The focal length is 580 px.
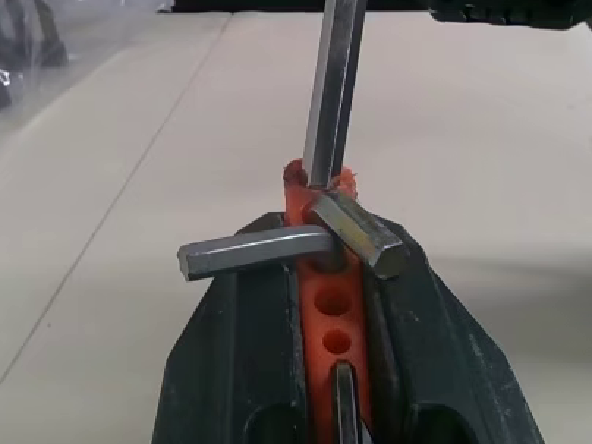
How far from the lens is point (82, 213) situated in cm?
37.4

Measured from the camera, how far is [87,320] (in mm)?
301

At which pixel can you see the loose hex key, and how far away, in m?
(342, 52), 0.081 m

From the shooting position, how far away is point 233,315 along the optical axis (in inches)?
2.72

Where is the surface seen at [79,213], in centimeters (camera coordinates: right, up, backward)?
(-14.3, 0.6, -37.4)

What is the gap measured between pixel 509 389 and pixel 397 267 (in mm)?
18

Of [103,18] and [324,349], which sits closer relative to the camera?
[324,349]

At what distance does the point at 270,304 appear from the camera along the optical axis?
7.0 centimetres

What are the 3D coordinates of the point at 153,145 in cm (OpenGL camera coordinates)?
(-11.1, 5.9, -44.0)

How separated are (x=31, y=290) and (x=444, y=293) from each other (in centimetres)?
29.9

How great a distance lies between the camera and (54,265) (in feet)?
1.097

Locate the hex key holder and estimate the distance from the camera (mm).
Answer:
[326,283], 76 mm

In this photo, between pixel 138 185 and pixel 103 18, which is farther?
pixel 103 18

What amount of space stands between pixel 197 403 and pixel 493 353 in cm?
3.3

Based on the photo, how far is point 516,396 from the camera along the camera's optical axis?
64 mm

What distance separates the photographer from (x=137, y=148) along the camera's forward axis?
43.7cm

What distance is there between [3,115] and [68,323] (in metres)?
0.251

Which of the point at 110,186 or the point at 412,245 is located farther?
the point at 110,186

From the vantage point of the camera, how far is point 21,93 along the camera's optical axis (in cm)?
48.1
